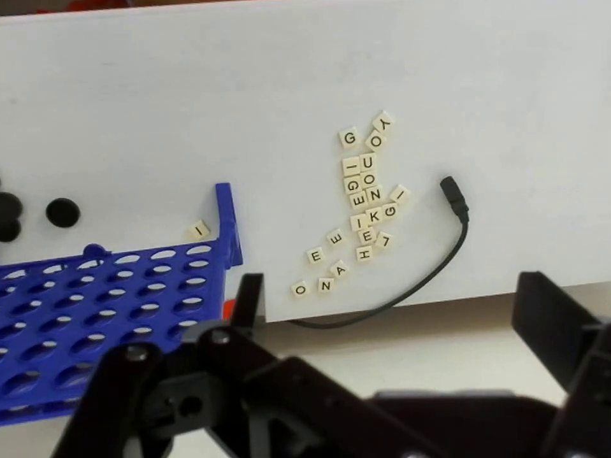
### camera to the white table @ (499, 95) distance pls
Around 494 mm.

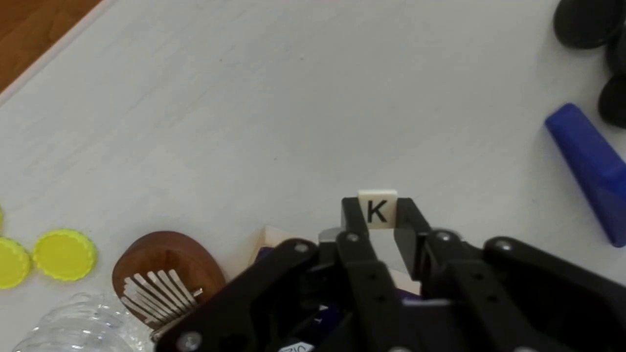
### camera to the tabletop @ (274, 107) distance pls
Around 183 mm.

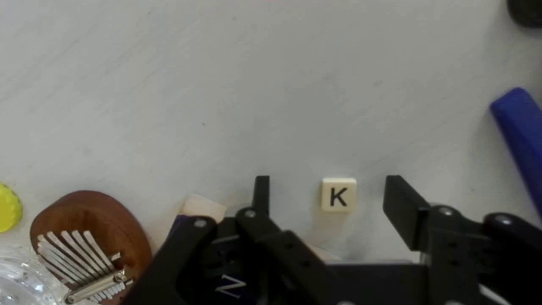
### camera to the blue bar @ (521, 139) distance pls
Around 152 mm.

